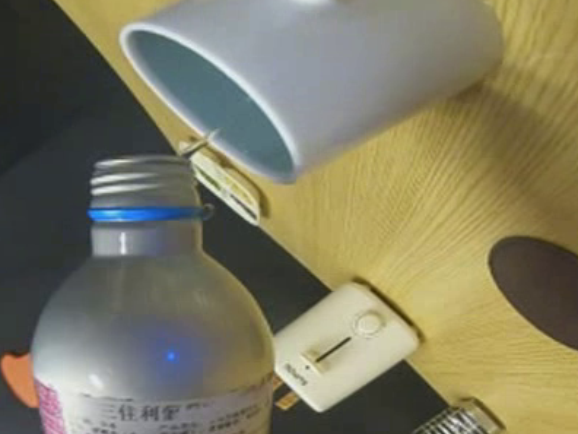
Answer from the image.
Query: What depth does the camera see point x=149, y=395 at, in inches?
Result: Approx. 3.4 inches.
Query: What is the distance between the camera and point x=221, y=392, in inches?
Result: Approx. 3.7 inches.
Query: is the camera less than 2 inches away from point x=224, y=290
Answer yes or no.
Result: No.
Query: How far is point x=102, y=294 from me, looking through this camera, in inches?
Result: Approx. 3.8 inches.
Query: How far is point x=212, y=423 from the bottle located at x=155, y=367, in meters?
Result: Approx. 0.020 meters.
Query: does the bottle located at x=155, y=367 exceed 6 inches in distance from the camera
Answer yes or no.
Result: No.
